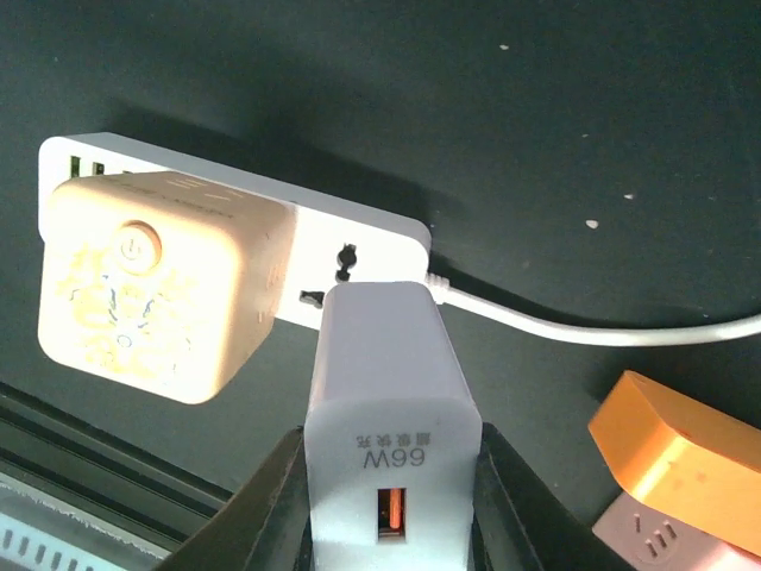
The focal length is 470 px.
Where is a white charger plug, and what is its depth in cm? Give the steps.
Location: (381, 358)
Endpoints: (304, 426), (482, 426)
Apparent size = 482 − 304 = 178 px
Physical size ≈ 2.8 cm
Depth = focal length × physical size / apparent size = 470 × 2.8 / 178 = 7.4 cm
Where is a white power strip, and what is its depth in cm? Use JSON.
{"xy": [358, 232], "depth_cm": 17.3}
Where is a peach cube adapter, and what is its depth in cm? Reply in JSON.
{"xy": [161, 287], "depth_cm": 12.4}
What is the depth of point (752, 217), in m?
0.187
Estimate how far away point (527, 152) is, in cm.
18.7
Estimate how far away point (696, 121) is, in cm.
17.7
